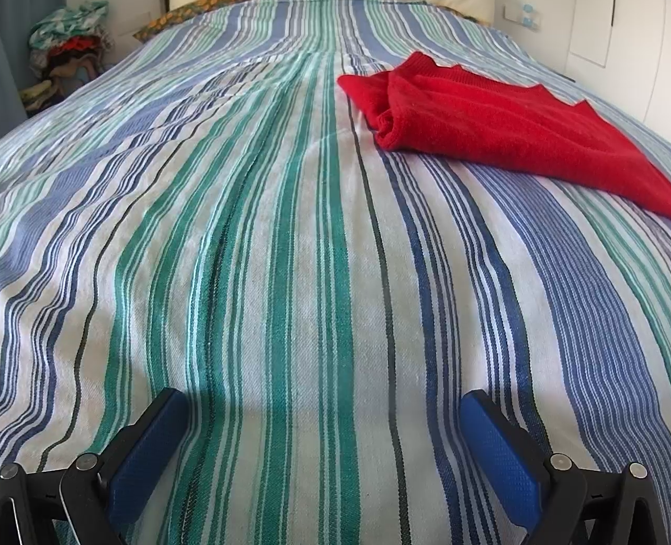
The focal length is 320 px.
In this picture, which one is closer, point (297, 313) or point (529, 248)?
point (297, 313)

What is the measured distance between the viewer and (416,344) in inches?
3.76

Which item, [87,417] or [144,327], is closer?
[87,417]

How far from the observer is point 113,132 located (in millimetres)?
255

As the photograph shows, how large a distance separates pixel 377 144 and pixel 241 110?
0.133 m

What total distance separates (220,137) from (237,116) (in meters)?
0.046

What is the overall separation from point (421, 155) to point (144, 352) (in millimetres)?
180

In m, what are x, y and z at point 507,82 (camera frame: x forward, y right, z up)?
(0.423, 0.293, 0.331)

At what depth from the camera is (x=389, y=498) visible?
6.9cm

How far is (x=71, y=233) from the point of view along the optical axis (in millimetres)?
130

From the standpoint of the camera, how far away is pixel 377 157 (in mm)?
177

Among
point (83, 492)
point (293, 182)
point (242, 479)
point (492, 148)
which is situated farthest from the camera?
point (492, 148)

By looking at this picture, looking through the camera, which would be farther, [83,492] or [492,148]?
[492,148]

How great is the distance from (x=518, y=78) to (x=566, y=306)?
72.2cm

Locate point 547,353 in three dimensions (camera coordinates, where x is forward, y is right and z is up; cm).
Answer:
(9.5, 7.7, -2.7)

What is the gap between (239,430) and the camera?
0.262 feet

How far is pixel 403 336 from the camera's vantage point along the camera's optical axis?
0.317 feet

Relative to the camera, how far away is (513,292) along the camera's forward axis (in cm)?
11.1

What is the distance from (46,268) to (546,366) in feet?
0.737

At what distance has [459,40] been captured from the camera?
950mm

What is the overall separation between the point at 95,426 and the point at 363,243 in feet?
0.375

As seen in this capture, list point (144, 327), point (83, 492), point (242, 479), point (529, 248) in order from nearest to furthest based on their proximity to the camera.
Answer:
point (83, 492) < point (242, 479) < point (144, 327) < point (529, 248)

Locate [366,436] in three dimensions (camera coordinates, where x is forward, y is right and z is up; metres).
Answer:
(0.081, 0.009, -0.045)
